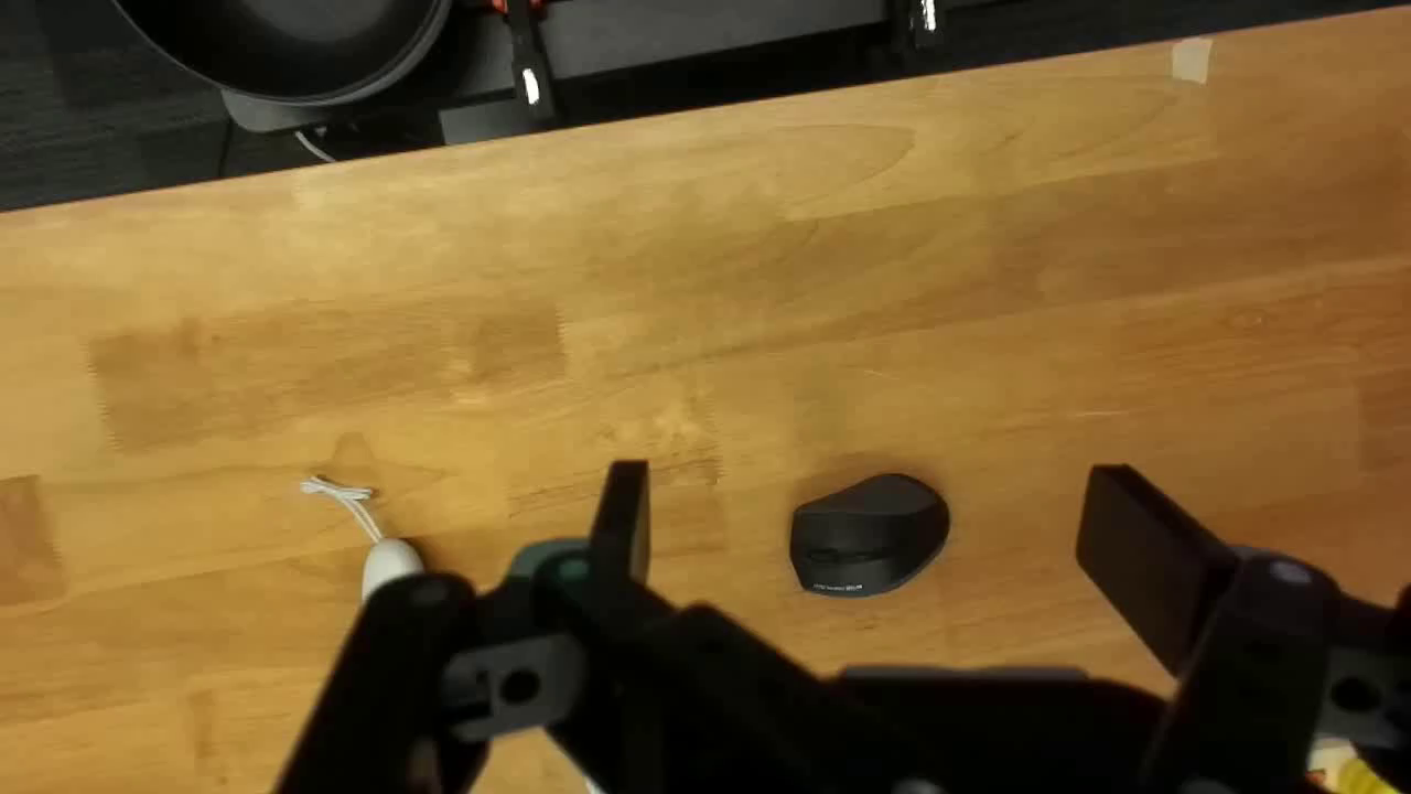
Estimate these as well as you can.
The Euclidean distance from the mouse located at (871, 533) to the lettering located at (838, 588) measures 4.1 cm.
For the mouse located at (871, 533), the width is 6.8 cm.
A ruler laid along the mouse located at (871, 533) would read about 10.3 cm.
